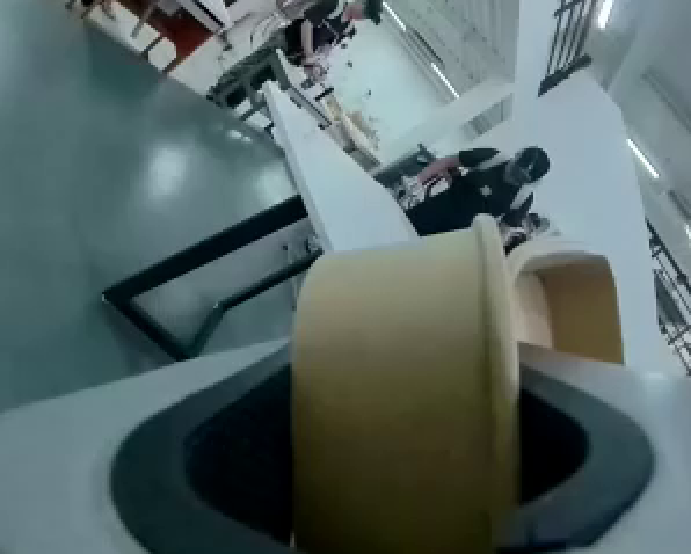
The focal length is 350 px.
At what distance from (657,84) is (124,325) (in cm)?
893.2

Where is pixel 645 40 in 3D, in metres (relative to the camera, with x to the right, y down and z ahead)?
(5.320, -3.750, 3.907)

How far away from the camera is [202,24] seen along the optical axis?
65.25 inches

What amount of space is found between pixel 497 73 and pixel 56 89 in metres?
4.381

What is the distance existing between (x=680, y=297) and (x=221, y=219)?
7.416 meters

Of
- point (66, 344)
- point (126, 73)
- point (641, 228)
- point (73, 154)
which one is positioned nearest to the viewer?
point (66, 344)

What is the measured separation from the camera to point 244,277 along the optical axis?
5.631 ft

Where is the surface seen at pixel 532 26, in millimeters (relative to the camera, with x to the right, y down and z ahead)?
(1873, -2375, 2570)

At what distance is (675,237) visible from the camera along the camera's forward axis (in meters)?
6.490

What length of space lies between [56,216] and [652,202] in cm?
1037.1

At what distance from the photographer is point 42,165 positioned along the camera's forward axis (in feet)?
3.034

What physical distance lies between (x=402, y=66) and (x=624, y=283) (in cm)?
500.4

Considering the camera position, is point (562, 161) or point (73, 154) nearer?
point (73, 154)

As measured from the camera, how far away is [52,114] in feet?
3.254

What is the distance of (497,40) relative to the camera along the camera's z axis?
3.643 metres

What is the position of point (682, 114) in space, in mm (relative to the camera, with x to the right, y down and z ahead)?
(6827, -2757, 4735)

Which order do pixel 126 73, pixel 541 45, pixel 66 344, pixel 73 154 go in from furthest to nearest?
1. pixel 541 45
2. pixel 126 73
3. pixel 73 154
4. pixel 66 344

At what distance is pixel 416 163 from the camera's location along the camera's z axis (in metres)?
3.471

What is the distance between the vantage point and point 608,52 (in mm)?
4592

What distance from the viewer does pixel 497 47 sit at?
381.1cm

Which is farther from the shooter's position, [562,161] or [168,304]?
[562,161]

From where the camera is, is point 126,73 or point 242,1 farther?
point 242,1

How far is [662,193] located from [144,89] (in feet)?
34.068
